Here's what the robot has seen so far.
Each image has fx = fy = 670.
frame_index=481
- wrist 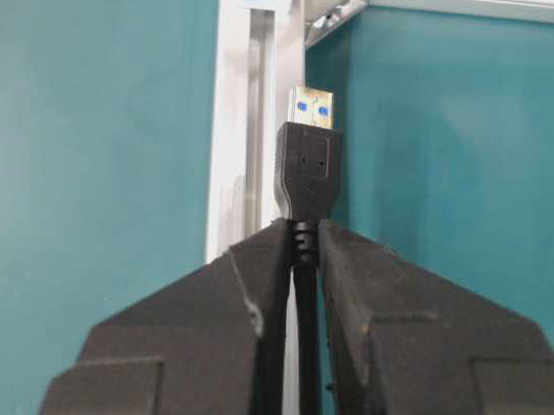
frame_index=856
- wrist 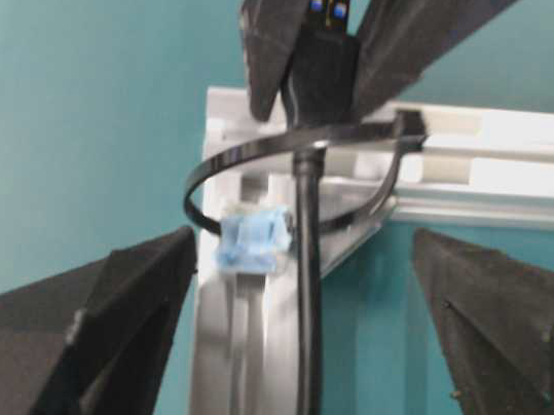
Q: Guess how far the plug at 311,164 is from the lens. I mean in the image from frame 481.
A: Depth: 16.6cm.
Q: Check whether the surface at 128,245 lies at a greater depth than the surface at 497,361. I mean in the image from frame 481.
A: Yes
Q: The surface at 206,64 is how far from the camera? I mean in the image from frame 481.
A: Close to 24.6cm.
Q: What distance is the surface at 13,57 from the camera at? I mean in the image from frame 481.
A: 23.7cm, roughly.
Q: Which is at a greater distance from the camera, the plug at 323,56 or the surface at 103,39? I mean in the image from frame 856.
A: That's the surface at 103,39.
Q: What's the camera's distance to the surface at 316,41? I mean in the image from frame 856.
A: Roughly 13.7cm.
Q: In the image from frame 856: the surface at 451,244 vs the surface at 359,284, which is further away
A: It would be the surface at 359,284.
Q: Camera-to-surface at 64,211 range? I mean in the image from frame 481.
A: Approximately 22.0cm.
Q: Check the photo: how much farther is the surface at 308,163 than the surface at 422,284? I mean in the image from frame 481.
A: 6.7cm farther.
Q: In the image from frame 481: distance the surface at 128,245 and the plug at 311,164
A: Approximately 8.0cm.
